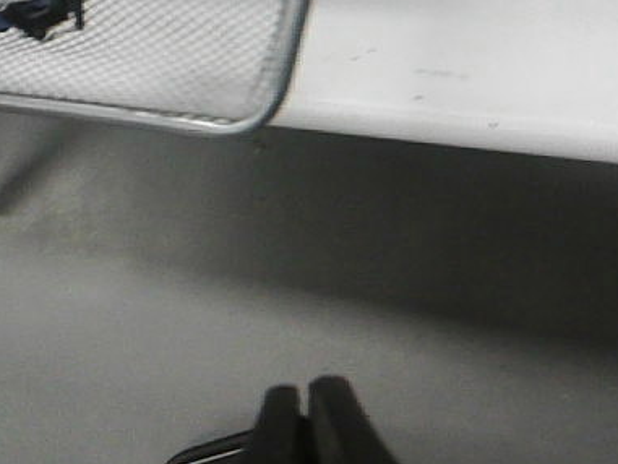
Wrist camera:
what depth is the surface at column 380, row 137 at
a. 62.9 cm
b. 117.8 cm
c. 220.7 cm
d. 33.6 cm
d. 33.6 cm
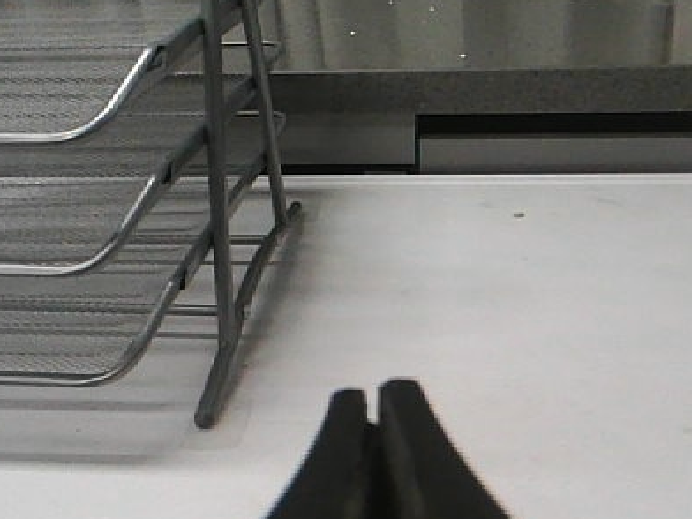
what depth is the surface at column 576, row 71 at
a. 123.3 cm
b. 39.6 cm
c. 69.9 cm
c. 69.9 cm
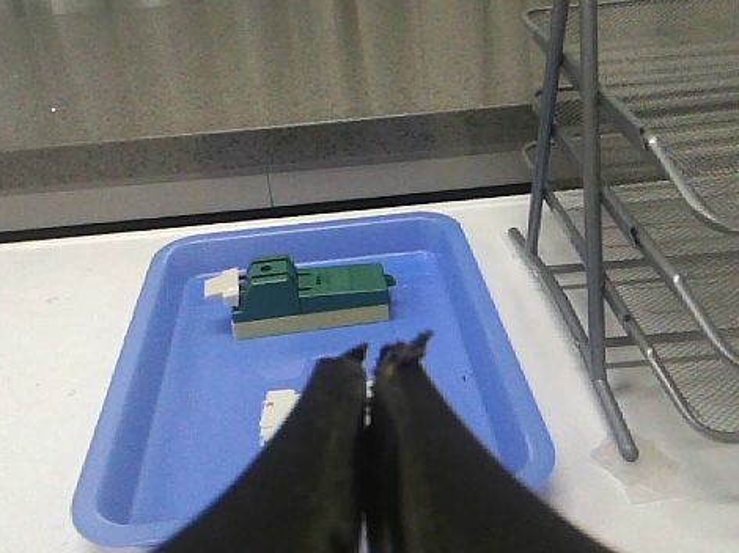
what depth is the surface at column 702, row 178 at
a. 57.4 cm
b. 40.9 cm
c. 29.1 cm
b. 40.9 cm
